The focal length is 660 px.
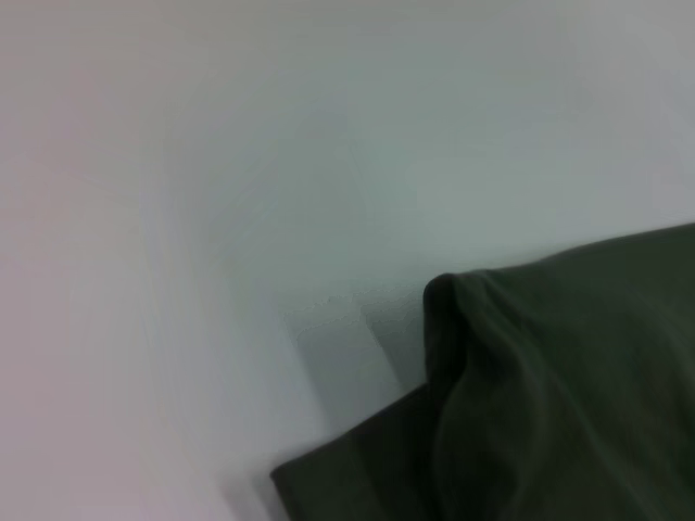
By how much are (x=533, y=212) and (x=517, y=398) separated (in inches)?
5.95

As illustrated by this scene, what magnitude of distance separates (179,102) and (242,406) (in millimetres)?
152

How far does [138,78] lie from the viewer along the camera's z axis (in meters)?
0.305

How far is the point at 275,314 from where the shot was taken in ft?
0.825

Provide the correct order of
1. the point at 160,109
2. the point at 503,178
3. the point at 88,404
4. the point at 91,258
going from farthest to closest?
the point at 503,178
the point at 160,109
the point at 91,258
the point at 88,404

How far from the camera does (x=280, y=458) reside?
0.218 meters

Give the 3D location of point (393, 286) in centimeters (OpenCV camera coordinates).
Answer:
(2.2, 0.9, 27.8)

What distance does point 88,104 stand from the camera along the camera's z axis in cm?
28.6

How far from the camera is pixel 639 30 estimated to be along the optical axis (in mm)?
510

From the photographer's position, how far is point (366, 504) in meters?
0.211

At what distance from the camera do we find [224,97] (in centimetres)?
31.7

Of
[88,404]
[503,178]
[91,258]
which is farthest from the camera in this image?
[503,178]

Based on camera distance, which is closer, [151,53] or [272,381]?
[272,381]

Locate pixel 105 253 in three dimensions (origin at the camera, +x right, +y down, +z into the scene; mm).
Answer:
(-86, -4, 245)

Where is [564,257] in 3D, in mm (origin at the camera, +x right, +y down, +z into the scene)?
(99, -3, 295)

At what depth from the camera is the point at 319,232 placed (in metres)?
0.284

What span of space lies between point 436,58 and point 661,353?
0.715ft

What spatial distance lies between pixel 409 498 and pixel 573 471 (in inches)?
2.09

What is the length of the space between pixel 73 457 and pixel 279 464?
0.206 feet

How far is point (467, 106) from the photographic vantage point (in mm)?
375

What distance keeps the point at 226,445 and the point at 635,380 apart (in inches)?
6.09

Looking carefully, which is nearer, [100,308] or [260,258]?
[100,308]

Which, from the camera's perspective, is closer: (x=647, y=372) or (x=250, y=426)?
(x=250, y=426)
